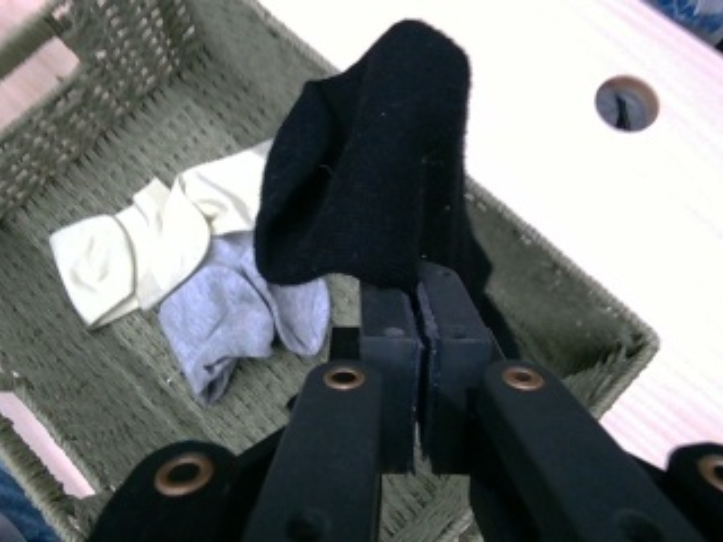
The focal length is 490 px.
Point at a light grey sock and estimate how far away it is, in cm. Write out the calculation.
Position in the image: (227, 310)
Opposite edges: (213, 240), (266, 355)
Size in the image = √((266 - 213)² + (355 - 240)²) = 127 px
Physical size ≈ 9.0 cm
Depth = focal length · physical size / size in the image = 490 · 9.0 / 127 = 34.7 cm
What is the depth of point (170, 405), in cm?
34.5
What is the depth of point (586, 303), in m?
0.251
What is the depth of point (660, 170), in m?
0.370
